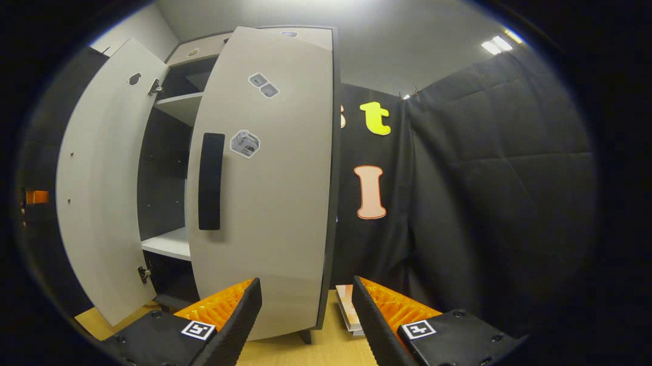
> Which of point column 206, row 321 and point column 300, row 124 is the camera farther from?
Point column 300, row 124.
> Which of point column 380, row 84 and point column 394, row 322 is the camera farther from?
Point column 380, row 84.
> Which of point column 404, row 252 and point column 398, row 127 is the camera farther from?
Point column 398, row 127.
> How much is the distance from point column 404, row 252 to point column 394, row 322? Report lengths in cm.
108.6 cm.
